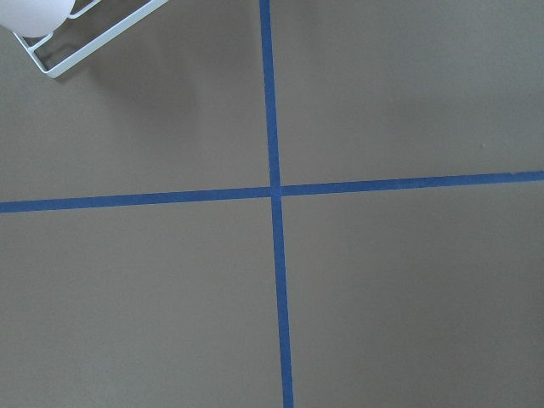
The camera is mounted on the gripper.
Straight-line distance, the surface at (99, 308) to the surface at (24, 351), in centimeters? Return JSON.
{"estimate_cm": 8.1}
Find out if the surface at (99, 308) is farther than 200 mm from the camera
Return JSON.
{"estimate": true}
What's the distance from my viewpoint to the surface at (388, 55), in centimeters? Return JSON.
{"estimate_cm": 38.6}
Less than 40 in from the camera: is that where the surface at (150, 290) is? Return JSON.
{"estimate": true}
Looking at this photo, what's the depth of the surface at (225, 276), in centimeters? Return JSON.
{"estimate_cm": 37.8}
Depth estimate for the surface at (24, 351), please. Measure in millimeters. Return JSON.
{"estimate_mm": 370}
